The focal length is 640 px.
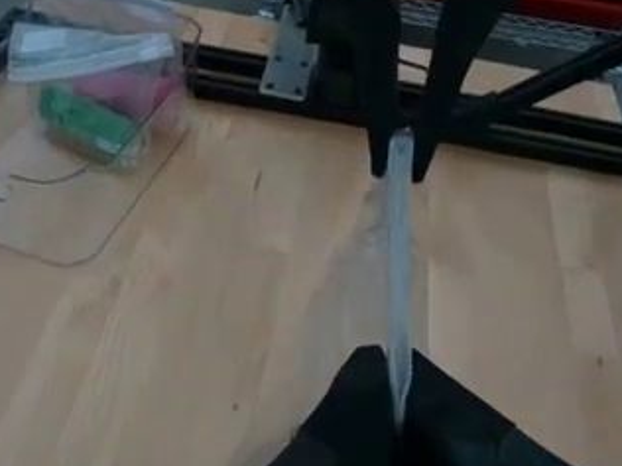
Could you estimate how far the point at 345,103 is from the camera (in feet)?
2.308

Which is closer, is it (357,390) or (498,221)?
(357,390)

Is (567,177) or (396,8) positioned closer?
(396,8)

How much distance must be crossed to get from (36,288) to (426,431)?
50.5 cm

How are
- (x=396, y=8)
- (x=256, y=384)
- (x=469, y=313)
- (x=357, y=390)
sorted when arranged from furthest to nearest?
(x=469, y=313), (x=256, y=384), (x=396, y=8), (x=357, y=390)

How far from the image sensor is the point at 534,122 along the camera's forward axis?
737 mm

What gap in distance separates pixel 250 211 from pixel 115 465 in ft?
0.864

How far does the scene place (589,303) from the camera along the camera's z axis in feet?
1.910

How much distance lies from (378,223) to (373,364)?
52.8 cm

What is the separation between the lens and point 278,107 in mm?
710

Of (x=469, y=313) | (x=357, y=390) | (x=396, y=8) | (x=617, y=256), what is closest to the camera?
(x=357, y=390)

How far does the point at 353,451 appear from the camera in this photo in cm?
6.6

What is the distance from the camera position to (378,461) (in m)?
0.065

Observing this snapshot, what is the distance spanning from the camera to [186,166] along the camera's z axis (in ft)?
2.094

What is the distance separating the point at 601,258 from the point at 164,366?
43.2 centimetres

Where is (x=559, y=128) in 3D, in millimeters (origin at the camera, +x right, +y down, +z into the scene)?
(289, -120, 737)

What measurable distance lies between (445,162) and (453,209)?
0.073 m

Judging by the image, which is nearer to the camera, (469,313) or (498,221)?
(469,313)

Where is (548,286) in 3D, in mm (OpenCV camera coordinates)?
(223, 50, 589)

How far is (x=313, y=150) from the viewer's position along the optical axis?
0.680 meters

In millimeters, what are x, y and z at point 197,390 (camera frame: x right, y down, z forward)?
(-84, 119, 475)

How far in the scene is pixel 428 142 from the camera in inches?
8.32

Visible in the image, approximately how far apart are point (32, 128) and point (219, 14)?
0.307m
